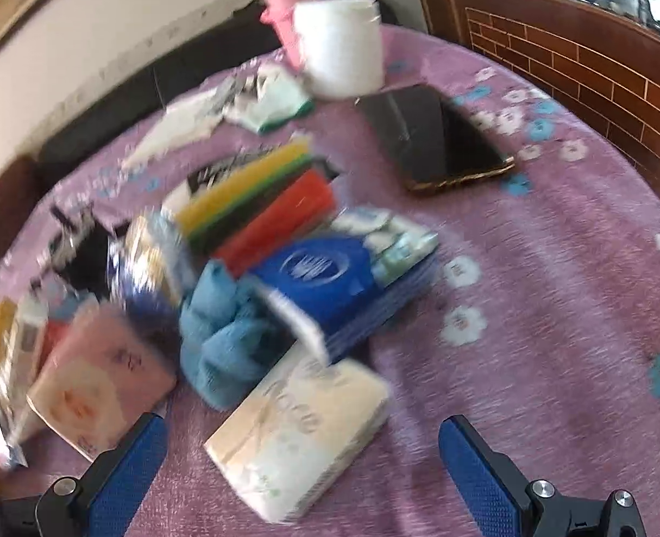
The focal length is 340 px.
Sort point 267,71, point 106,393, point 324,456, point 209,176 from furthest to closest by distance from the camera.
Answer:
point 267,71 > point 209,176 > point 106,393 > point 324,456

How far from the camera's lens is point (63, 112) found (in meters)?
1.235

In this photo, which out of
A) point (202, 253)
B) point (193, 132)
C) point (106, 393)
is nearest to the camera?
point (106, 393)

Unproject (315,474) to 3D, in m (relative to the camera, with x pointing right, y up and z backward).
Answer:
(-0.004, -0.069, -0.097)

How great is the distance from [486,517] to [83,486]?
10.9 cm

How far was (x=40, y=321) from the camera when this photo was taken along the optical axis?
6.15 inches

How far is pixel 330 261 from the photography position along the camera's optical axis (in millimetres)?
134

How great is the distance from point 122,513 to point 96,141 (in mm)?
1746

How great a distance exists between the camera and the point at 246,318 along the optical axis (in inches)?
5.10

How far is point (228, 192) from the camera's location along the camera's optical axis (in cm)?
16.6

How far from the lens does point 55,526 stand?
1.41 inches

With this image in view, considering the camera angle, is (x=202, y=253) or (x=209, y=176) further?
(x=209, y=176)

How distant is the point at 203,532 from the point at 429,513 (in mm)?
97

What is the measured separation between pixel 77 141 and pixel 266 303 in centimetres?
176.8

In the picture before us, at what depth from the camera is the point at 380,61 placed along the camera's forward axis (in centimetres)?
29.8

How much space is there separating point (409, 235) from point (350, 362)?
2.40 inches

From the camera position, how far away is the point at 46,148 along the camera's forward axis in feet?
3.929

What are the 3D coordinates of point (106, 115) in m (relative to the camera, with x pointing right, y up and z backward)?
(-1.025, 0.783, -1.208)

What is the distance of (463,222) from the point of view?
0.177 meters

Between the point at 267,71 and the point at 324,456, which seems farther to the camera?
the point at 267,71

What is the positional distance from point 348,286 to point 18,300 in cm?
47.6

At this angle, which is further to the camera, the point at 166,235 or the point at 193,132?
the point at 193,132

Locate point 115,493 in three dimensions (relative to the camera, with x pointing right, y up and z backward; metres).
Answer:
(-0.057, -0.058, -0.060)
